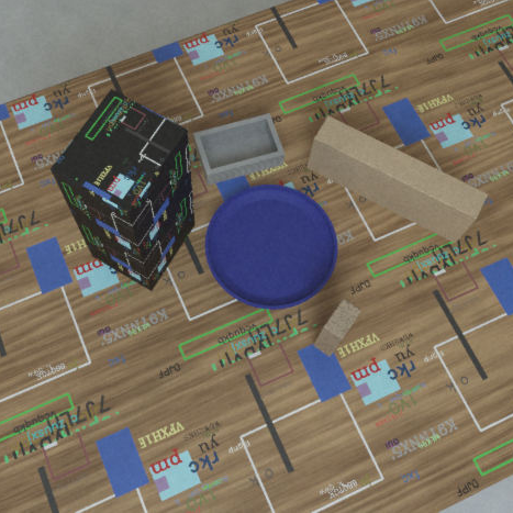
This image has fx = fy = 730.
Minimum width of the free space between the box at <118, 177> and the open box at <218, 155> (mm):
47 mm
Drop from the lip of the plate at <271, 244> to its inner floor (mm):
9 mm
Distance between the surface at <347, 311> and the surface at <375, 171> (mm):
156 mm
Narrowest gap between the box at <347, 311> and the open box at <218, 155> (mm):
181 mm
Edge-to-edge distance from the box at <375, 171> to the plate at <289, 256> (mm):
34 mm
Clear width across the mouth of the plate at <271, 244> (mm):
132 mm
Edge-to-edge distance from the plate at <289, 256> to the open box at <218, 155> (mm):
20 mm
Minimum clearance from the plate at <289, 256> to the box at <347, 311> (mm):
28 mm
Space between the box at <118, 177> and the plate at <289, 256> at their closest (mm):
15 mm
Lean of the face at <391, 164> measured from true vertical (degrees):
90 degrees
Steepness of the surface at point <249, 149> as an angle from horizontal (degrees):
0 degrees
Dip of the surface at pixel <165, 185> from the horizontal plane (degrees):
90 degrees
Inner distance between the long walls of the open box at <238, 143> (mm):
42 mm
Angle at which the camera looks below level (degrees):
70 degrees
